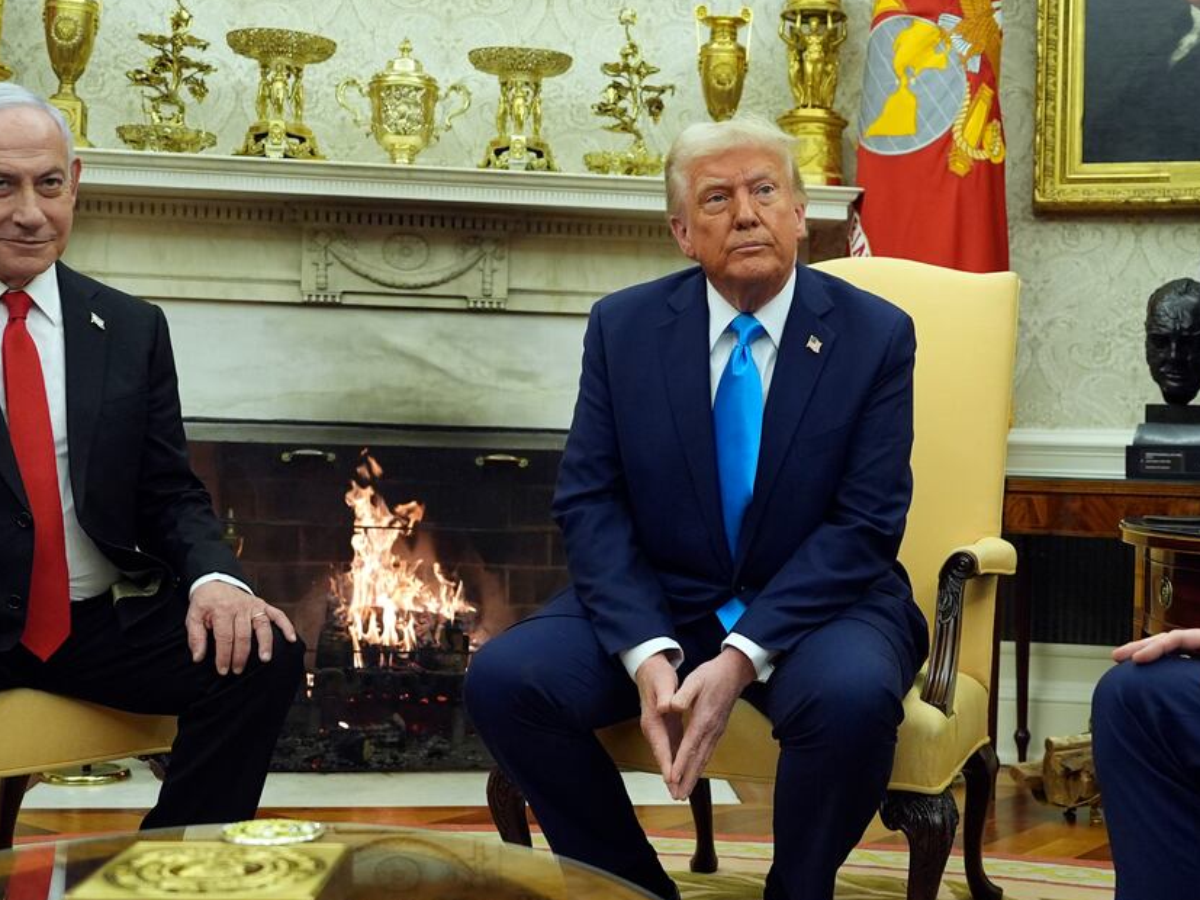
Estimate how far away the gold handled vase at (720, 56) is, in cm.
467.2
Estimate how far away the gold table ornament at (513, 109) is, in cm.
466.4
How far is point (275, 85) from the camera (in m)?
4.562
